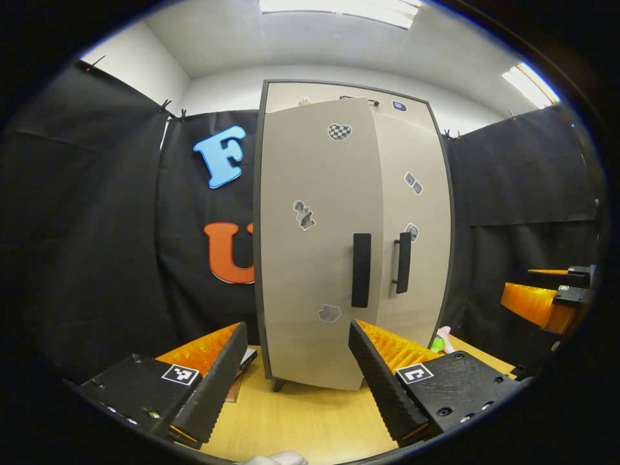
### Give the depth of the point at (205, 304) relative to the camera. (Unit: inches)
37.9

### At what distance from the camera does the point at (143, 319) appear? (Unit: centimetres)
66.6

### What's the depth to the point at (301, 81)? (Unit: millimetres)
461

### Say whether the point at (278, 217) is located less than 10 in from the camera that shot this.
no

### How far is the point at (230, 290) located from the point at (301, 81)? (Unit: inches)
42.7

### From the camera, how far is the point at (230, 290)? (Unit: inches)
38.9

